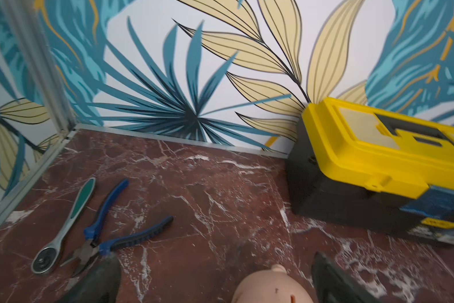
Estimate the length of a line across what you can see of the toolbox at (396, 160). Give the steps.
True size ≈ 21.4 cm
Edge pixels: (381, 232), (406, 116)
Size in the image = √((406 − 381)² + (232 − 116)²) = 119 px
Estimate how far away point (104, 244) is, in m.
0.277
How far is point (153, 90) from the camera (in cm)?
43.5
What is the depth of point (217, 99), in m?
0.449
